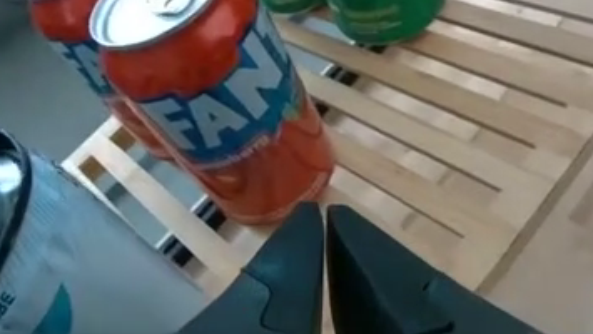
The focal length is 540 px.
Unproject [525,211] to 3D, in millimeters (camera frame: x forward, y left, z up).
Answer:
(227, -94, -18)

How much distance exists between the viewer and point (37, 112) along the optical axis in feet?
7.324

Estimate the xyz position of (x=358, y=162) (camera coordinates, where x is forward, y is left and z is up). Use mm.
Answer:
(268, -30, 2)

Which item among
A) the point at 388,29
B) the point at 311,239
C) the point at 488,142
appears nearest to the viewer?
the point at 311,239

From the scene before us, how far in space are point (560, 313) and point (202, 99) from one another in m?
0.289

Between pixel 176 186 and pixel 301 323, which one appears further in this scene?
pixel 176 186

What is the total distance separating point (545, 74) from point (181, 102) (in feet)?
0.582

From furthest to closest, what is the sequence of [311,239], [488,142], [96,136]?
[96,136]
[488,142]
[311,239]

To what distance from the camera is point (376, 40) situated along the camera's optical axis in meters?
0.297

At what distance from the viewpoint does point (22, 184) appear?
3.83 inches

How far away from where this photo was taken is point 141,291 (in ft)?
0.388

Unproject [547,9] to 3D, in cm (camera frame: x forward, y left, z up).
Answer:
(28.3, -13.1, 8.3)

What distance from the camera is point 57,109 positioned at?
2194 millimetres

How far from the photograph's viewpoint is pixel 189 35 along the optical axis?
17.3 centimetres

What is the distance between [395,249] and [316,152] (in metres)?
0.159

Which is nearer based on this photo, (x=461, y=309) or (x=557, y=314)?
(x=461, y=309)

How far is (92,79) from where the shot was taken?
253mm

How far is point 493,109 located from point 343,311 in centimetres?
19.7

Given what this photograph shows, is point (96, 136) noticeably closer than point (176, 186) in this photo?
No

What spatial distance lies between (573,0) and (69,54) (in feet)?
0.830

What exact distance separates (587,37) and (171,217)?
0.749 feet

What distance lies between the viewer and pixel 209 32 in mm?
176

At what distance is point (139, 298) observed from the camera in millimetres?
117
